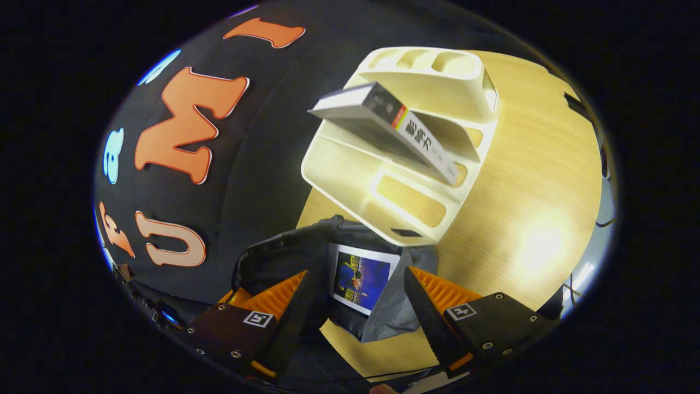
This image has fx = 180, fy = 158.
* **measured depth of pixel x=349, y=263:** 13.6 inches
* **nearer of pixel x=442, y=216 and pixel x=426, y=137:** Pixel x=426, y=137
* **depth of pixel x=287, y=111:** 18.0 inches
